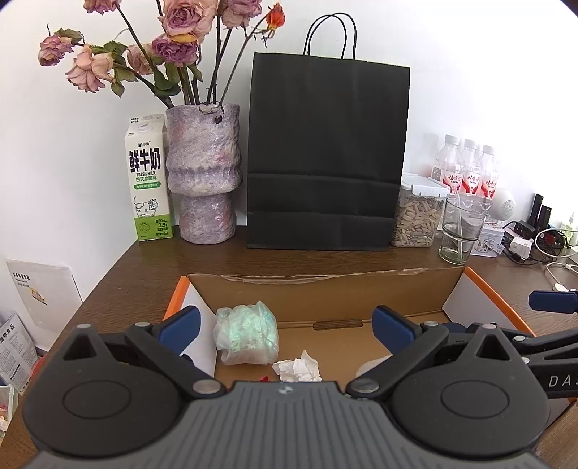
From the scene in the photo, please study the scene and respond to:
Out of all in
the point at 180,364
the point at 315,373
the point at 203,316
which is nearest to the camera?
the point at 180,364

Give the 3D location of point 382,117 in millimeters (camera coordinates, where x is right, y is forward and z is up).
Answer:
(150, 372, 193)

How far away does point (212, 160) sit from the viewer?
1.288 feet

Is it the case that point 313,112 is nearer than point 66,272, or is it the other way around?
point 313,112

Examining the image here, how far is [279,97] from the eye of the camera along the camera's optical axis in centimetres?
37.0

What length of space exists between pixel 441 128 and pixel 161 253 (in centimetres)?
61.3

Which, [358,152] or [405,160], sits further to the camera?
[405,160]

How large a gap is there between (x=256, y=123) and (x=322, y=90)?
116 mm

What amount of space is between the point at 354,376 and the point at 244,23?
17.46 inches

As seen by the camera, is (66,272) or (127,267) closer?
(127,267)

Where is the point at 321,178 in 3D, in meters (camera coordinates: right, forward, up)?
(0.055, 0.420, 0.101)

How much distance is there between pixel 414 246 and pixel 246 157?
358 mm

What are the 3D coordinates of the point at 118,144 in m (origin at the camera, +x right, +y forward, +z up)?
(-0.367, 0.478, 0.212)

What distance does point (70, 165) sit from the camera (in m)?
0.49

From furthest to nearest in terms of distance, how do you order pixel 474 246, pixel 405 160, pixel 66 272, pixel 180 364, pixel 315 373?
pixel 66 272 → pixel 405 160 → pixel 474 246 → pixel 315 373 → pixel 180 364

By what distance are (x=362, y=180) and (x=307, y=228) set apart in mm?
120

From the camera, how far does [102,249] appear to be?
1.929 ft

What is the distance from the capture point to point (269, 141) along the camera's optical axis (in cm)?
39.5

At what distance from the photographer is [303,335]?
0.28m

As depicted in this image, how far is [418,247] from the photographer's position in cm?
48.6

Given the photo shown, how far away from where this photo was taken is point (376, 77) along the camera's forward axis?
34.8cm

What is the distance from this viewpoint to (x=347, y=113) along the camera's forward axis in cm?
37.8

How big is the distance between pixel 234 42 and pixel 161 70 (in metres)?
0.15
